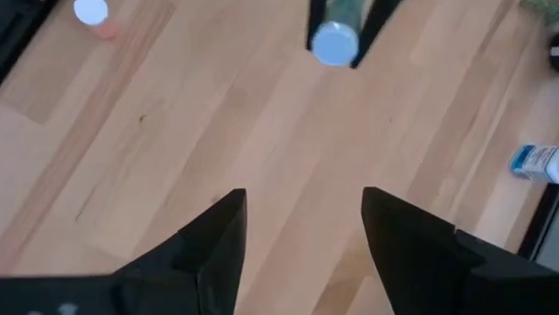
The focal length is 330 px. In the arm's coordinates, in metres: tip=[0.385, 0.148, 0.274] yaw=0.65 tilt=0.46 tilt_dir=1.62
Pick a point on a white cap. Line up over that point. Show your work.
White cap: at (335, 44)
Spot straight below the gripper: (221, 169)
Gap right in the picture ≈ 0.043 m
Gap up in the picture ≈ 0.082 m
Picture right, in the arm's axes = (cos(yaw), sin(yaw)) = (cos(0.65), sin(0.65)) = (0.796, 0.605)
Picture up, in the arm's axes = (-sin(yaw), cos(yaw)) = (-0.605, 0.796)
Move = gap right · picture right + gap up · picture up = 0.043 · (0.796, 0.605) + 0.082 · (-0.605, 0.796) = (-0.015, 0.091) m
New position = tip + move = (0.385, 0.148) + (-0.015, 0.091) = (0.370, 0.239) m
Length of the move = √((-0.015)² + 0.091²) = 0.092 m
Lined up before moving (within 0.02 m)? 0.092 ≥ 0.02, so no
